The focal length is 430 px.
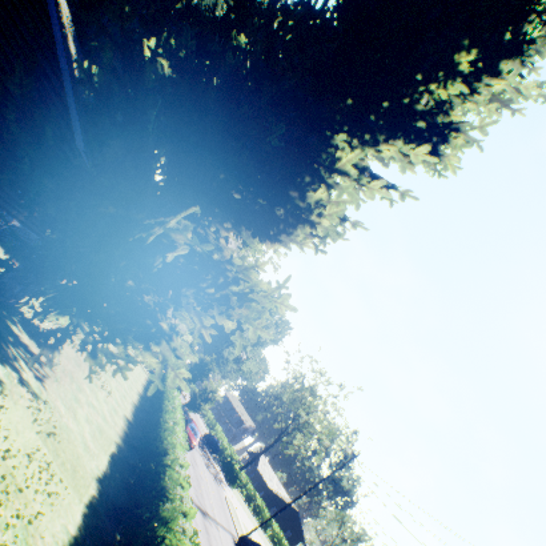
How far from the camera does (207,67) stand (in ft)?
42.4

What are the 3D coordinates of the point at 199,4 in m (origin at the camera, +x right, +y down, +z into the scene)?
(-5.13, -17.91, 30.05)

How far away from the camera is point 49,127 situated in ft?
35.6

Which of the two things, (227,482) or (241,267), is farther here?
(227,482)

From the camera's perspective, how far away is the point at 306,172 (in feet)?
42.3

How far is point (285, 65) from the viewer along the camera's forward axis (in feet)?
48.5

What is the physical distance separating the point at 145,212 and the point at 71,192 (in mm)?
1948

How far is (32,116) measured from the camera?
1105 centimetres

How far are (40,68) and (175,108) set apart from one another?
13.3 feet

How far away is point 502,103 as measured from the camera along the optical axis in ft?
62.5

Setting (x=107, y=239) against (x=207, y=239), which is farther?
(x=207, y=239)

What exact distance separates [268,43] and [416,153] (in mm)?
5724

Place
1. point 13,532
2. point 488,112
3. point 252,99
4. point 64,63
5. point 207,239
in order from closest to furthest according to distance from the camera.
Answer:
point 13,532
point 64,63
point 252,99
point 207,239
point 488,112

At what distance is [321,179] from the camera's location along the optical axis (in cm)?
1280

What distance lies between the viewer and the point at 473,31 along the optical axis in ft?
48.4

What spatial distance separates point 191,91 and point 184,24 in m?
23.3

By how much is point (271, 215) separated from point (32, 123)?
23.8 feet

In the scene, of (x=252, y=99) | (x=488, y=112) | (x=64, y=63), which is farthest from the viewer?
(x=488, y=112)

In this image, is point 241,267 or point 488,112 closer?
point 241,267

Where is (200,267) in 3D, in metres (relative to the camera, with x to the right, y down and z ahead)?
(-2.28, -0.14, 13.06)

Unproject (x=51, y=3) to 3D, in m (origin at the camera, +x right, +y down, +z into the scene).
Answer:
(-6.21, -7.43, 12.12)

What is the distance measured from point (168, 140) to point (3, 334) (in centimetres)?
722

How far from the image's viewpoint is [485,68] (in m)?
16.4
